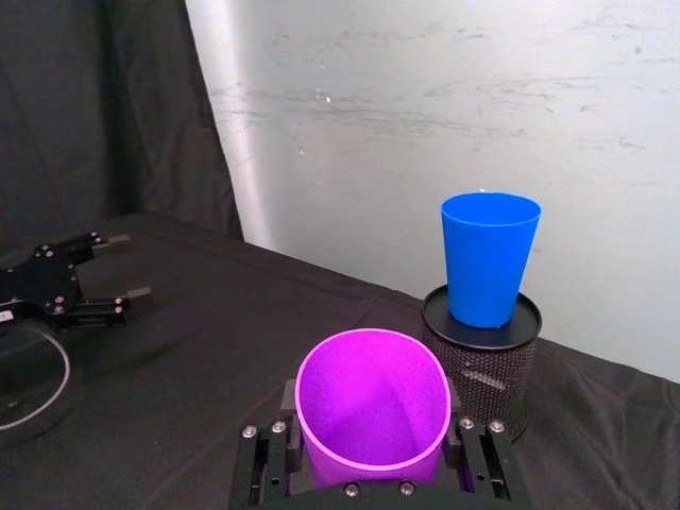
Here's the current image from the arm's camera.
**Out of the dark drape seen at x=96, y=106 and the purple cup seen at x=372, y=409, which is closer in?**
purple cup

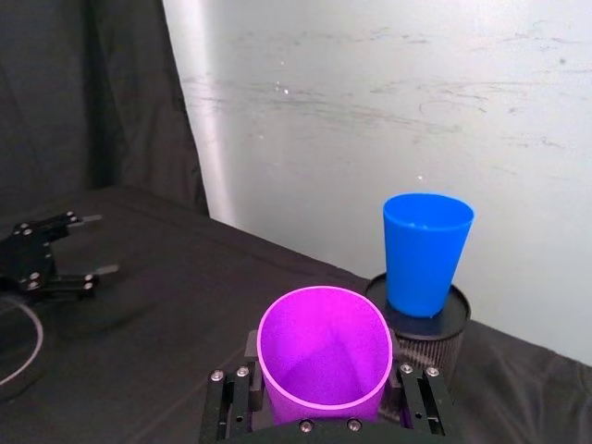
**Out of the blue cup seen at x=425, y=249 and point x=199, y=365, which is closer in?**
blue cup seen at x=425, y=249

